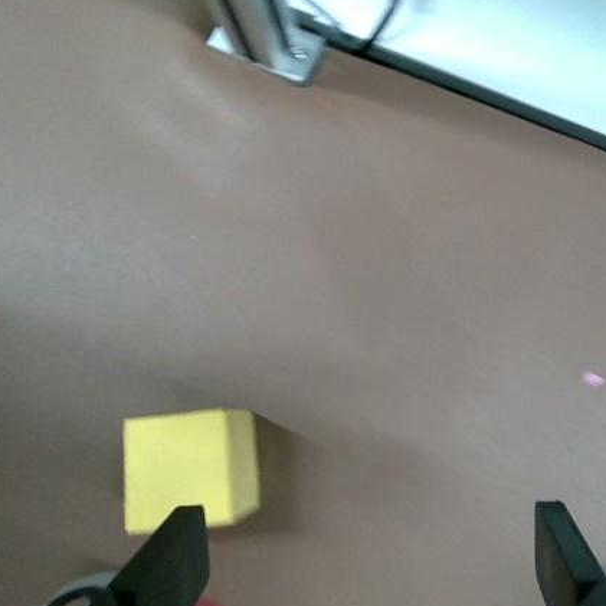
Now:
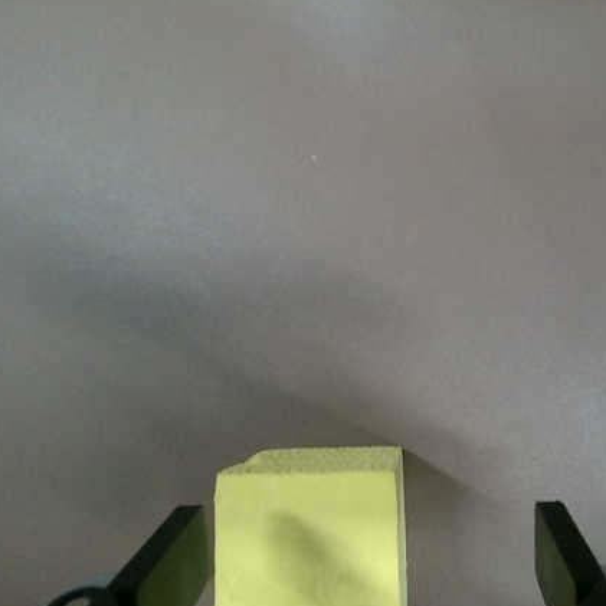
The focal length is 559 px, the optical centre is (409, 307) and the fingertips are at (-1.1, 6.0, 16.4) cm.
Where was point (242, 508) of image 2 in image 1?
[139, 438]
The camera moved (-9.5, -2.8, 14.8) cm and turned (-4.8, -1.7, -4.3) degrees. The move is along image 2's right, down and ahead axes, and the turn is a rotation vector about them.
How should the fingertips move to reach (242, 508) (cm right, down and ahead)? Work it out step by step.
Match in image 1: (139, 438)
Lens distortion: small
Without the rotation = (139, 438) rotated by (4.8, 1.7, 4.3) degrees = (156, 369)
Disparity in y = 369 - 508 = -139 px
Pixels from centre = 369 - 307 = 62 px
Depth = (focal length × move down - pixels from centre × move ahead) / disparity = (559 × (-2.8) - 62 × 14.8) / (-139) = (-1565.2 - 917.6) / (-139) = -2482.8 / (-139) = 17.9 cm
Right of the camera = (x - centre x) × depth / focal length = (242 - 409) × 17.9 / 559 = -5.3 cm
Down from the camera = (y - centre y) × depth / focal length = (508 - 307) × 17.9 / 559 = 6.4 cm
From the fingertips = (right, down, depth) - fingertips = (-5.3, 6.4, 17.9) - (-1.1, 6.0, 16.4) = (-4.2, 0.4, 1.5) cm
Between the fingers? maybe
